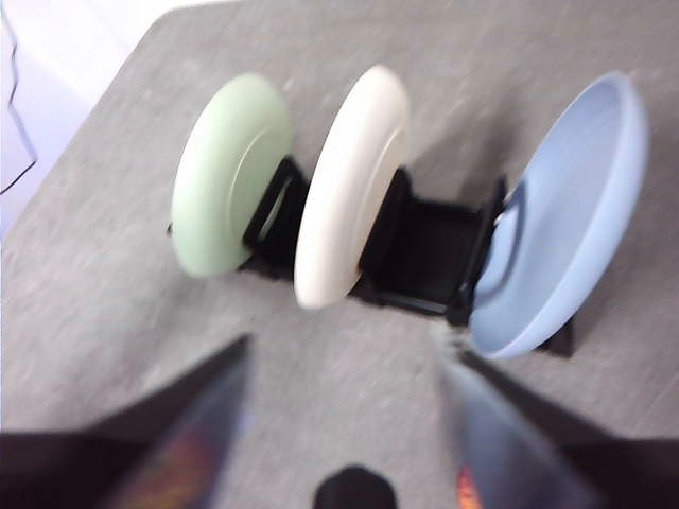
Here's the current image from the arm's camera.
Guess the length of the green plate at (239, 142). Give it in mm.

Approx. 191 millimetres.

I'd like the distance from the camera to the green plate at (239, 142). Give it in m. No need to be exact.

Approx. 0.41 metres.

